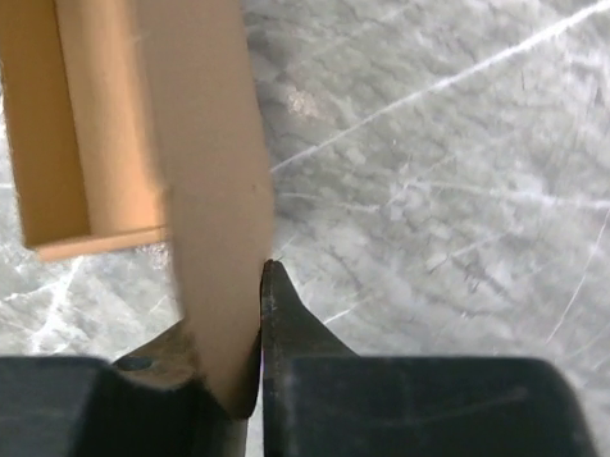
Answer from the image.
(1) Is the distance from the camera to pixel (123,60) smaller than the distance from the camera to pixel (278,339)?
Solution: No.
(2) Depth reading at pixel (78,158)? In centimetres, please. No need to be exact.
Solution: 24
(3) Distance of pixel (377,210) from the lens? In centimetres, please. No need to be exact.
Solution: 24
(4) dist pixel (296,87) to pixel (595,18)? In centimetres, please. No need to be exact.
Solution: 14
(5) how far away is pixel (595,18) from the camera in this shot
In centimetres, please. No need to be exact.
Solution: 23
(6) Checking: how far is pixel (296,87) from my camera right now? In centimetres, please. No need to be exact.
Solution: 24
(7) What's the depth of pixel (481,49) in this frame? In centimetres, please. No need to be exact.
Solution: 23
